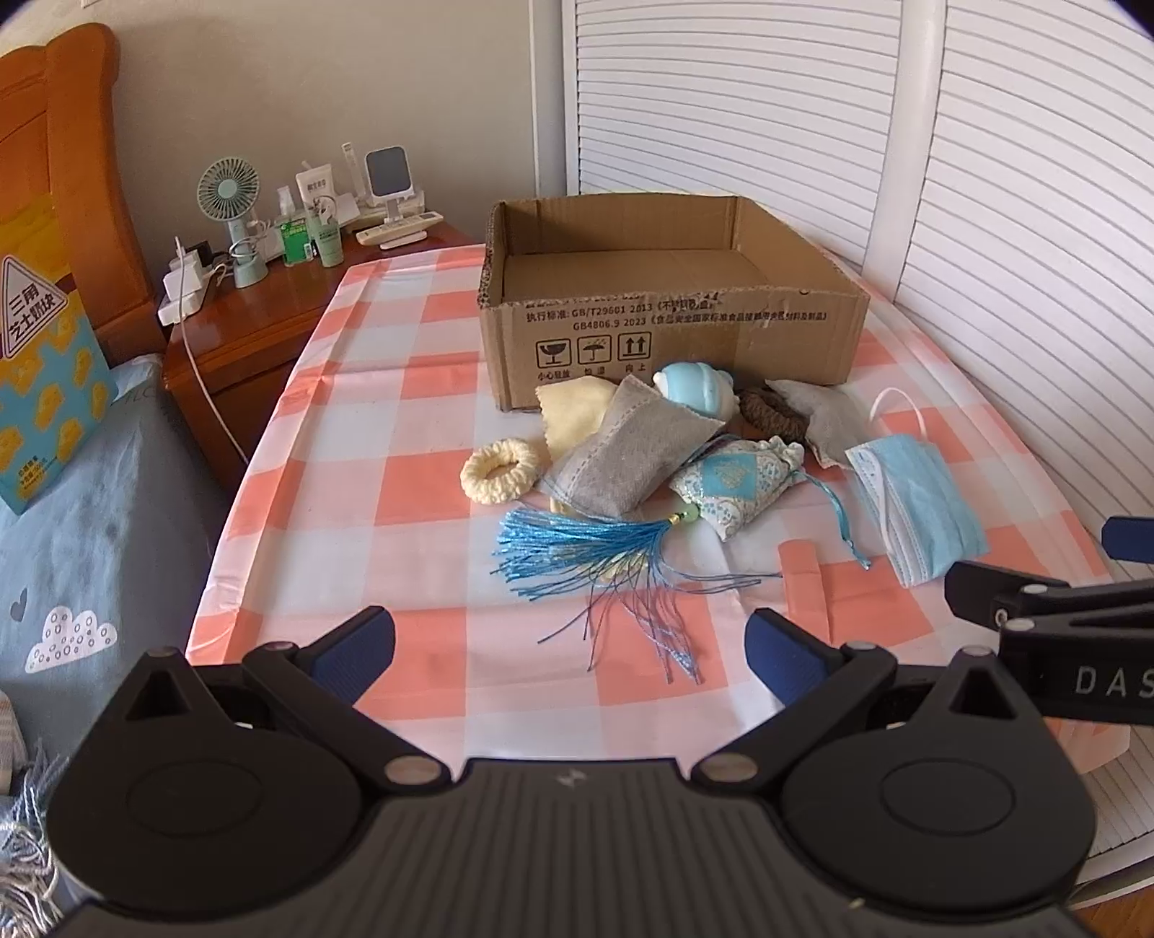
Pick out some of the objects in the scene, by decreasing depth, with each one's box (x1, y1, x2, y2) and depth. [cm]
green desk fan: [197, 157, 268, 288]; 59.7 cm
cardboard box: [478, 193, 868, 411]; 44.3 cm
yellow cloth: [536, 376, 617, 463]; 31.2 cm
brown hair tie: [738, 388, 809, 444]; 30.1 cm
gray fabric pouch: [766, 380, 871, 470]; 29.8 cm
cream scrunchie: [460, 439, 542, 504]; 29.5 cm
light blue round plush: [658, 362, 734, 418]; 29.1 cm
gray fabric pouch: [543, 376, 723, 518]; 27.2 cm
blue patterned sachet: [669, 437, 804, 541]; 26.6 cm
blue tassel: [494, 505, 763, 683]; 26.3 cm
blue face mask: [847, 388, 989, 588]; 23.5 cm

